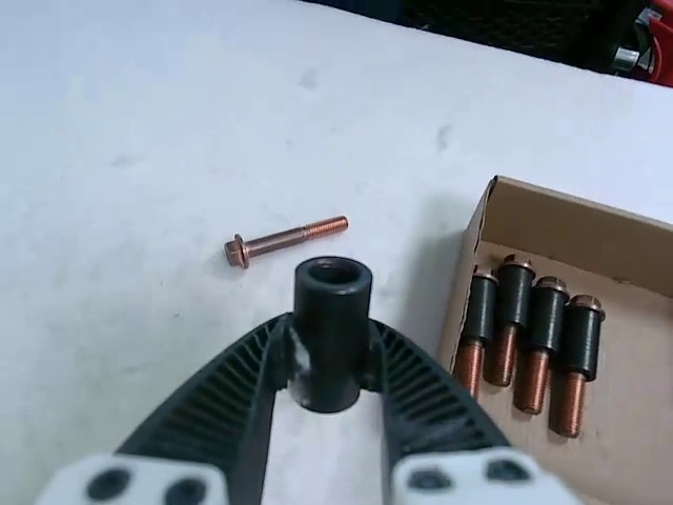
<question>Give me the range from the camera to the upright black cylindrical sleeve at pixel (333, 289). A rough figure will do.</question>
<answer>12cm</answer>
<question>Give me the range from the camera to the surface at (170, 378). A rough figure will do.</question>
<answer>24cm</answer>
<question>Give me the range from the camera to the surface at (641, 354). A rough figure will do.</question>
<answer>26cm</answer>
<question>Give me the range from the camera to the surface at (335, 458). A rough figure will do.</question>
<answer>22cm</answer>
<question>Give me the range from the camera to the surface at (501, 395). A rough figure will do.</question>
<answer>24cm</answer>
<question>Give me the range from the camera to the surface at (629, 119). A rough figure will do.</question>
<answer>36cm</answer>
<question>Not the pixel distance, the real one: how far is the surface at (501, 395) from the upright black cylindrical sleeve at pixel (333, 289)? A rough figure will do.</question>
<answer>16cm</answer>
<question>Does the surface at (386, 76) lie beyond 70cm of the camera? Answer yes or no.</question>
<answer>no</answer>
